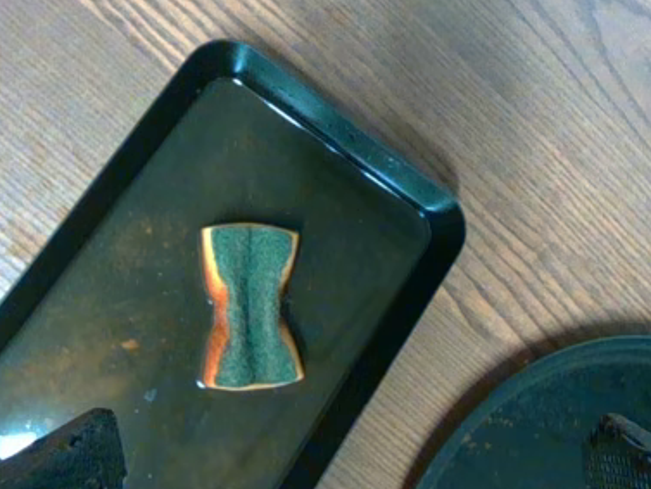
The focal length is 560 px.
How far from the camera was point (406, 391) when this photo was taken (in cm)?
35.9

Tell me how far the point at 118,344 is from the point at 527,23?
1.138ft

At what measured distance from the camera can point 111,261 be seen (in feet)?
1.070

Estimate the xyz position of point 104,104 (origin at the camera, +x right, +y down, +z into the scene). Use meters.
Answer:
(-0.129, -0.082, 0.334)

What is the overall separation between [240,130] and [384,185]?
9.6 centimetres

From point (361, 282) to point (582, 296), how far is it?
164 millimetres

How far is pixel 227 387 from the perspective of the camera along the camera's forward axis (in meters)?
0.310

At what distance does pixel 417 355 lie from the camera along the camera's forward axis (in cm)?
36.2

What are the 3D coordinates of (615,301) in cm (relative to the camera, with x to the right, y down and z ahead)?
(21.0, 4.1, 39.3)

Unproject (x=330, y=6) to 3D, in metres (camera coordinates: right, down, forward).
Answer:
(0.004, -0.156, 0.365)

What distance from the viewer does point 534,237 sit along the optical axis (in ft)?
1.259

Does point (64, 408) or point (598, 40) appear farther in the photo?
point (598, 40)

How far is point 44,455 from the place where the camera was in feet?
0.254

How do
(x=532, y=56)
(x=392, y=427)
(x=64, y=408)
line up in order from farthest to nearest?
(x=532, y=56) → (x=392, y=427) → (x=64, y=408)

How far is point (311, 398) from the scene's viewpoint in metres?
0.343

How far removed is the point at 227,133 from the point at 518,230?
20.5 centimetres

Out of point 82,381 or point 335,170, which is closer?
point 82,381

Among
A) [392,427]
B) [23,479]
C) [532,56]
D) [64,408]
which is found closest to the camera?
[23,479]

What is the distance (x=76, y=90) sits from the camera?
332mm

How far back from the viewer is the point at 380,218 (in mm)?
359

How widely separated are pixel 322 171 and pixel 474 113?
0.117 meters

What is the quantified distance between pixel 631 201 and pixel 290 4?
279mm

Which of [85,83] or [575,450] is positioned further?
[575,450]
